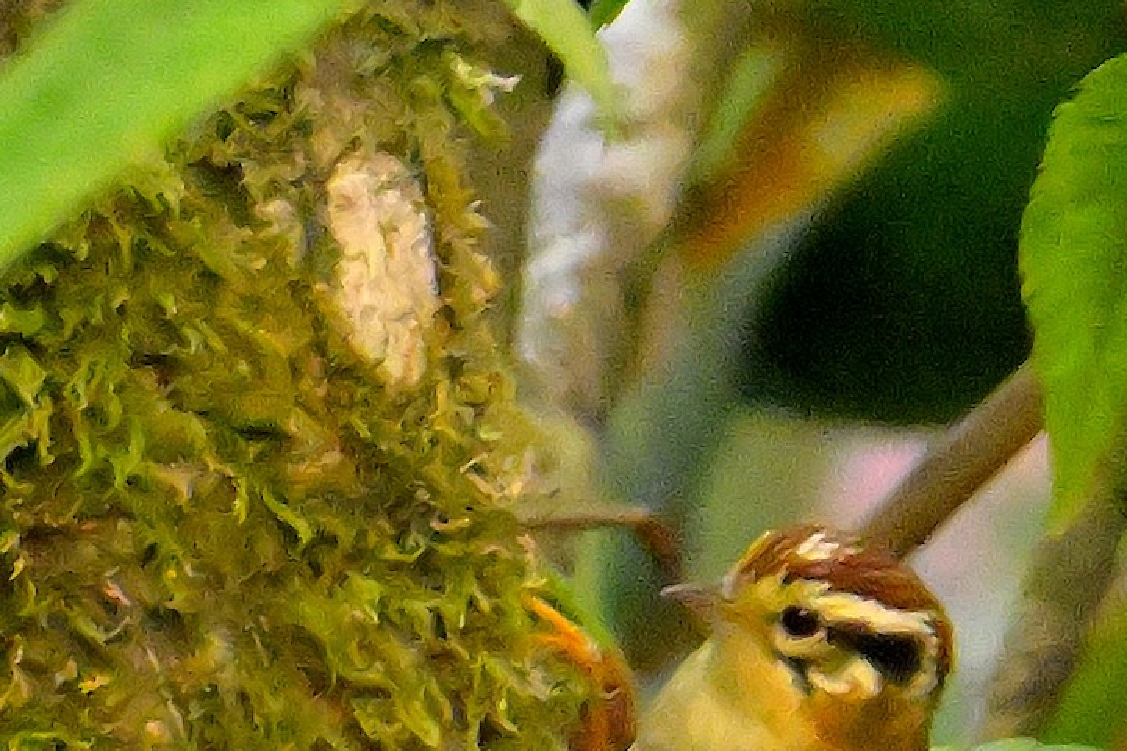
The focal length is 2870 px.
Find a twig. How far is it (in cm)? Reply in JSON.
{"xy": [958, 465], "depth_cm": 43.3}
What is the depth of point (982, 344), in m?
0.500
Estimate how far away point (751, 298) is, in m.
0.498
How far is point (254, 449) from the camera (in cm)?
28.3
